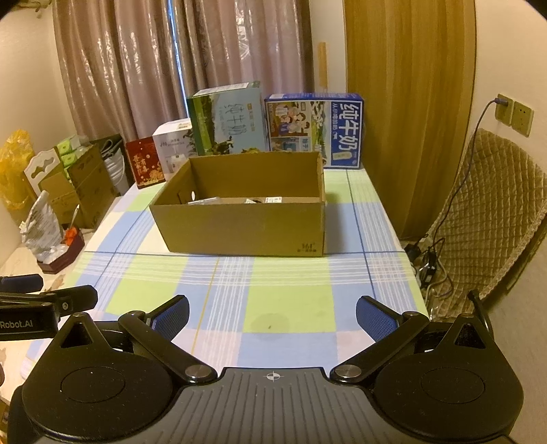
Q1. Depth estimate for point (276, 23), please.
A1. 112 centimeters

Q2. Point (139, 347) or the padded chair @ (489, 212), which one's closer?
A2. point (139, 347)

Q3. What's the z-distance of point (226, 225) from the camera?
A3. 46 centimeters

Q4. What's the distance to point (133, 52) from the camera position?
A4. 115 centimeters

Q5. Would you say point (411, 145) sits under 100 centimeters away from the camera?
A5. yes

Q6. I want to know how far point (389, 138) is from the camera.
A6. 77 centimeters

